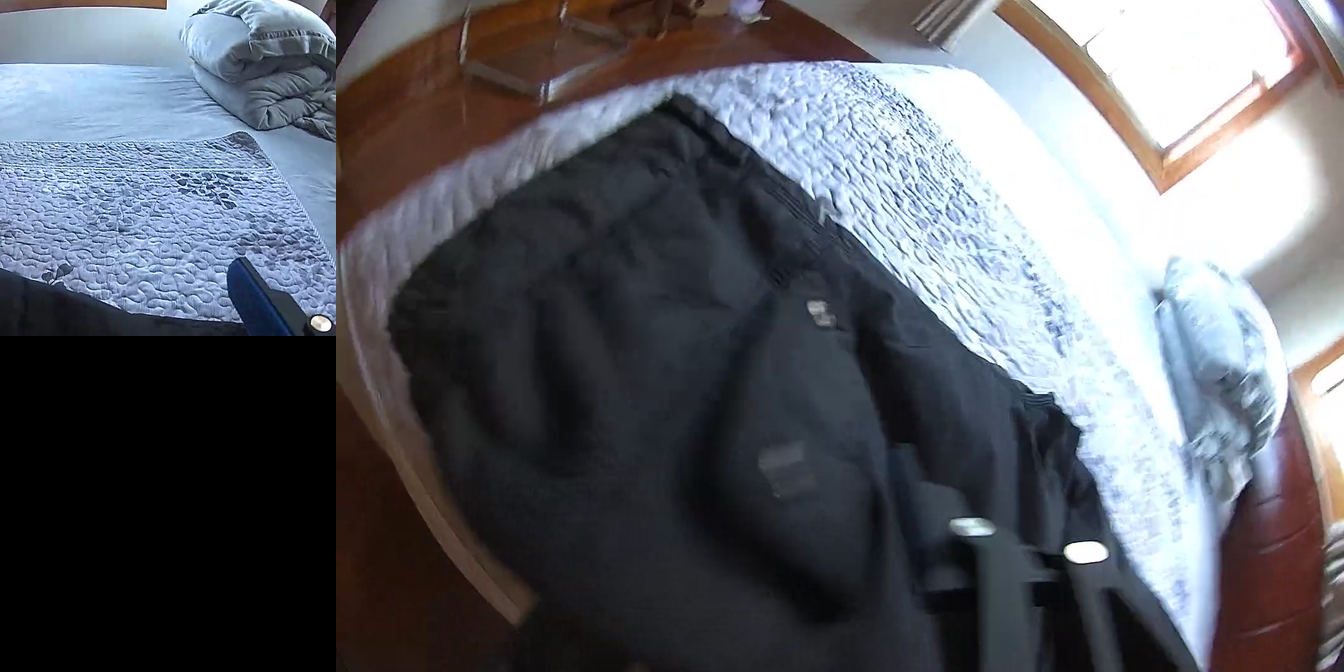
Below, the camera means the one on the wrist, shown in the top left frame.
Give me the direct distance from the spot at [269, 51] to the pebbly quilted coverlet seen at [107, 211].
79.6 cm.

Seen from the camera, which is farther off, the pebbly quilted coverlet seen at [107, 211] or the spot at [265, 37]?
The spot at [265, 37].

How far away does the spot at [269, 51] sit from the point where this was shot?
96.3 cm.

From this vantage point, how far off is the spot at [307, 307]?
39.8 cm.

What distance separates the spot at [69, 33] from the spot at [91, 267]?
198.7 cm.

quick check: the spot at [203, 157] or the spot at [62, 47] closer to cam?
The spot at [203, 157].

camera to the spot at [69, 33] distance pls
195.4 cm.

